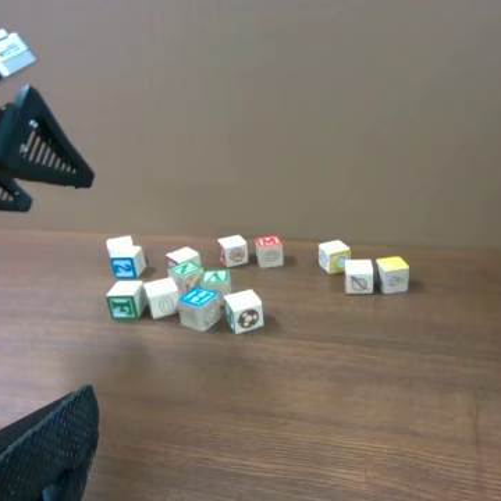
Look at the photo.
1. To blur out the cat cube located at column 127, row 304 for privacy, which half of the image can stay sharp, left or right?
right
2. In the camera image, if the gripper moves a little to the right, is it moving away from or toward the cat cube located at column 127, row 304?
away from
